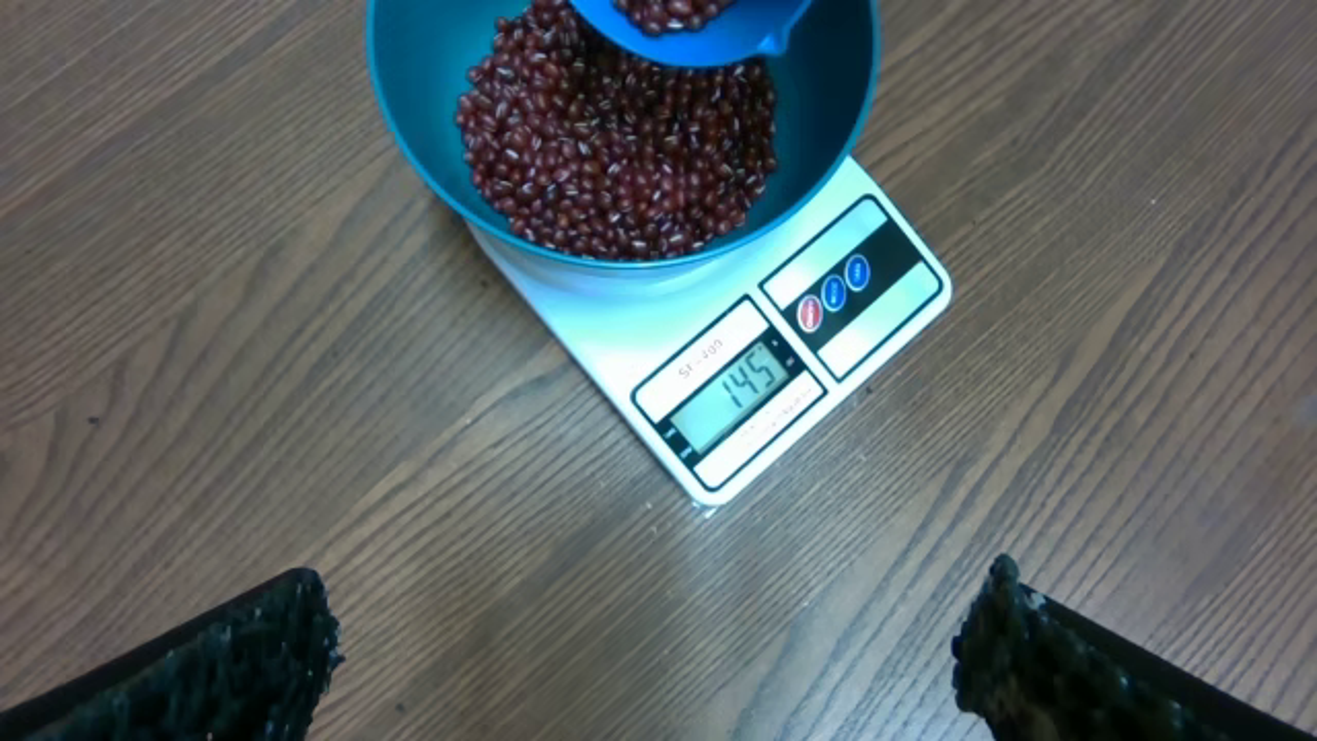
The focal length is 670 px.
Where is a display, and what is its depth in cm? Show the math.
Pixel: (748, 381)
Endpoints: (685, 435), (776, 358)
Apparent size = √((776 − 685)² + (435 − 358)²) = 119 px
Actual size ≈ 5.1 cm
Distance = focal length × actual size / apparent size = 670 × 5.1 / 119 = 28.7 cm
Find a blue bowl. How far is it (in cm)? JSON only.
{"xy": [426, 38], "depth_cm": 24.1}
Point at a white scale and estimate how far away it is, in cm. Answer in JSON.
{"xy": [729, 346], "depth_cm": 28.6}
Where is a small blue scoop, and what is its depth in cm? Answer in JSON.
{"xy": [743, 33], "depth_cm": 19.9}
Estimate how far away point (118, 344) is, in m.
0.293
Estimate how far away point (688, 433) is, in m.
0.281
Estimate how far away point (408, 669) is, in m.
0.277
